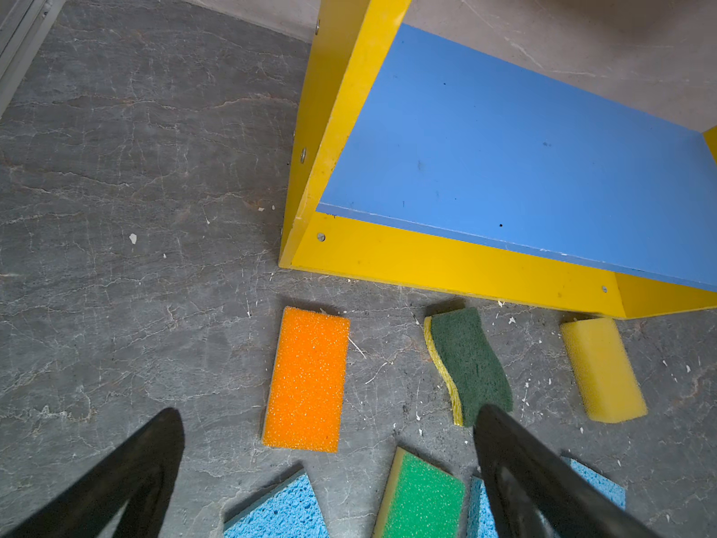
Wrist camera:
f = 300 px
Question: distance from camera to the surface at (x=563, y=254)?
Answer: Around 269 millimetres.

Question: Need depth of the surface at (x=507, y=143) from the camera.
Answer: 284 millimetres.

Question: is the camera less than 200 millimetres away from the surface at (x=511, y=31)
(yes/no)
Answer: no

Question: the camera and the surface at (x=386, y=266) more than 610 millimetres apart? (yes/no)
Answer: no

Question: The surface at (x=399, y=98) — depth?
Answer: 255 millimetres or so.

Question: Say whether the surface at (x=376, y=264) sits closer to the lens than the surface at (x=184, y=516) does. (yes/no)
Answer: no

